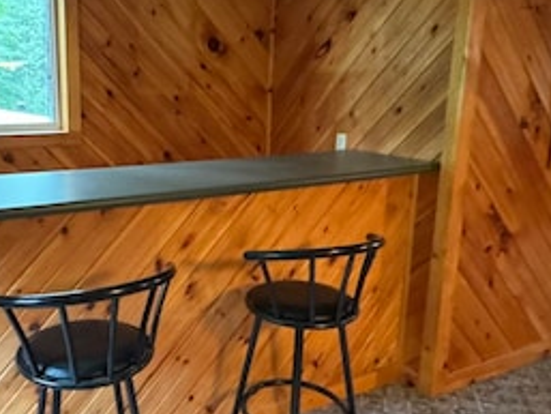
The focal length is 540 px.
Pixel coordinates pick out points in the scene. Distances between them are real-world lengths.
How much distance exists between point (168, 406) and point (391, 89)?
75.1 inches

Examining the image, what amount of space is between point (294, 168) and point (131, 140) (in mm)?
1264

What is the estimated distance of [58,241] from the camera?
69.5 inches

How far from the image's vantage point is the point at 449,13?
8.61ft

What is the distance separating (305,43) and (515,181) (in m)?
1.42

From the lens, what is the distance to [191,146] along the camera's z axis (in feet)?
11.6

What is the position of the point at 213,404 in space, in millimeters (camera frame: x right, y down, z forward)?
(-290, 833, 2315)

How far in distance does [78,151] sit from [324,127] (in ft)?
4.88

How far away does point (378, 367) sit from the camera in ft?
9.56

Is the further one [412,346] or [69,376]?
[412,346]

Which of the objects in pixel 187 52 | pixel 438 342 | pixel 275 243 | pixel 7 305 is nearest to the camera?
pixel 7 305

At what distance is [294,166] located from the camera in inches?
99.6

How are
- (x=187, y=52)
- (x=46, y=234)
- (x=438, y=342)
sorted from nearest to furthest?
(x=46, y=234) → (x=438, y=342) → (x=187, y=52)

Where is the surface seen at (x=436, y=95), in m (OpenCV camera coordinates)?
(0.71, -0.53, 2.74)

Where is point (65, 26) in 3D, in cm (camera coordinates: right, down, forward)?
(-119, -100, 284)

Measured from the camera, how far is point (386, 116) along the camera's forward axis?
2999 millimetres

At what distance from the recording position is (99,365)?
4.89 ft

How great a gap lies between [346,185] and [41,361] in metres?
1.51

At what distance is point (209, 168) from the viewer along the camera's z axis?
238 cm

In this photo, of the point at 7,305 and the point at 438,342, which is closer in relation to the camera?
the point at 7,305

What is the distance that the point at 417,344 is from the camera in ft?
9.72

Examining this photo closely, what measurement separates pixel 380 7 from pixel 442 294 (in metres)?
1.48
